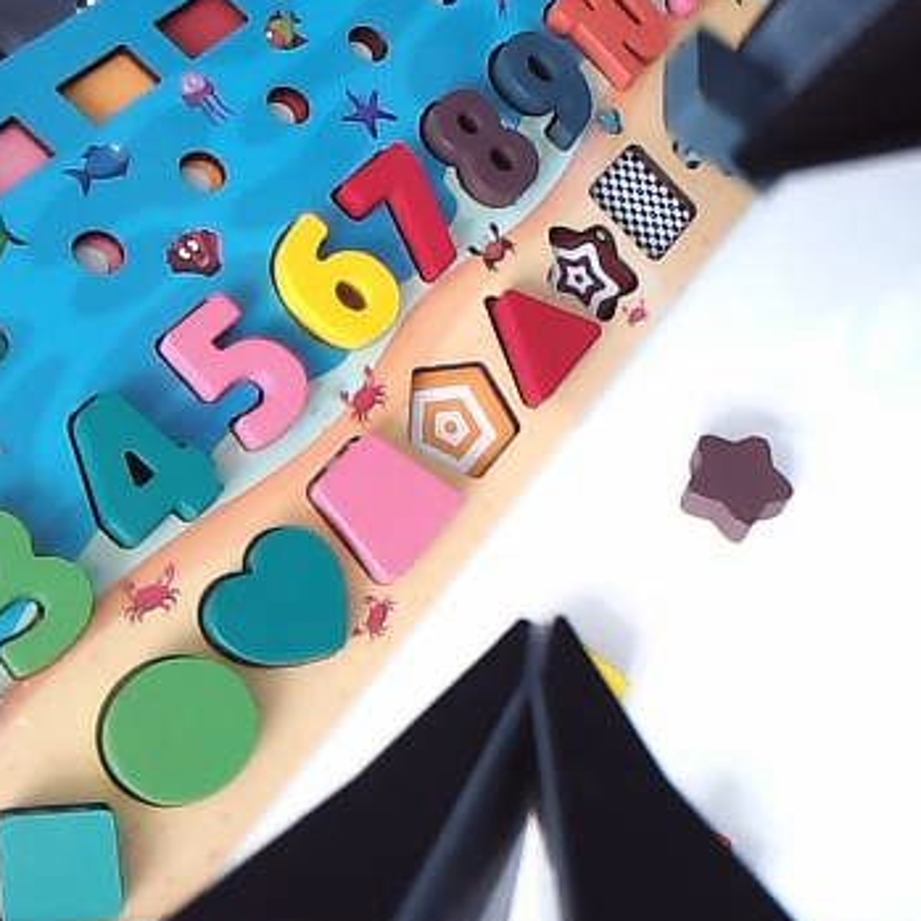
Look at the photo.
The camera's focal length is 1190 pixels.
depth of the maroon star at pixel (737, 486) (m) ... 0.362
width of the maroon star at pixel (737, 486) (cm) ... 3.1
